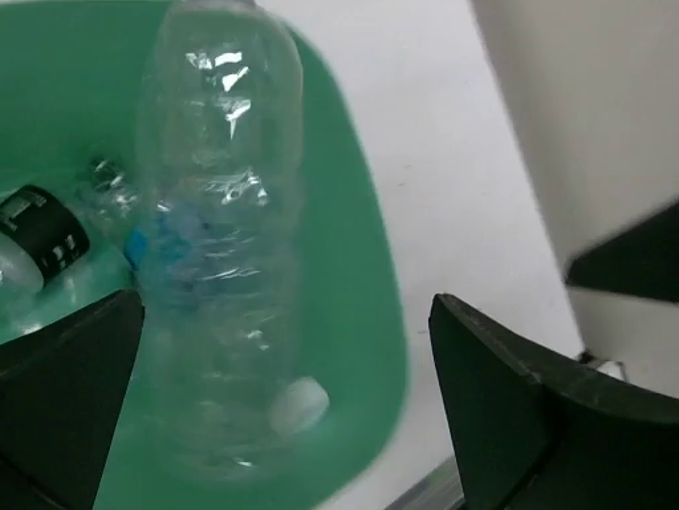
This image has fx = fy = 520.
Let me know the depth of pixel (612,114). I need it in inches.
23.8 in.
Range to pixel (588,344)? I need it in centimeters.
73.7 cm.
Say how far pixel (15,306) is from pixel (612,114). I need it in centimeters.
62.5 cm.
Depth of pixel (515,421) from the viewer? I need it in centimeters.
9.4 cm.
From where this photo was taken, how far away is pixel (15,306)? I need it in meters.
0.356 m.
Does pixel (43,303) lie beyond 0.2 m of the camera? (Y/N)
Y.
